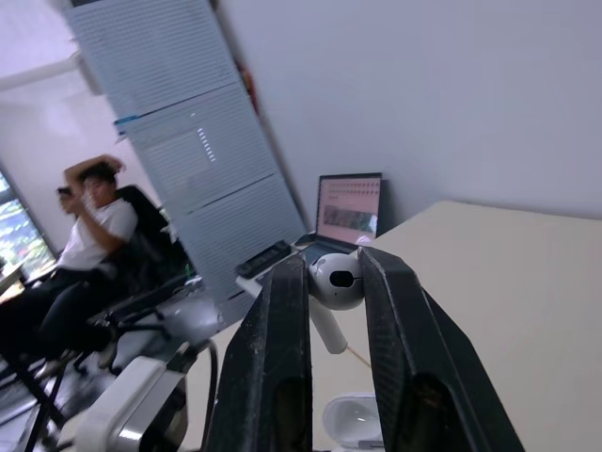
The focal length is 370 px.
Query: Next, the distance between the spot at 378,383 and the earbud at pixel 335,280. Give it in mm. Leave out the unit.
Result: 30
Query: Next, the distance between the spot at 152,389 and the spot at 362,217. Give it in mm. Leave out the unit.
Result: 771
Query: Next, the distance between the spot at 380,409 and the spot at 391,262. Give it in mm. Leave out the unit.
Result: 32
Query: Next, the distance between the spot at 140,369 and the spot at 422,326. Give it in mm. Leave out the unit.
Result: 189
Query: What is the distance between the camera and the spot at 380,409? Give it in mm. Leave out the unit.
Result: 75
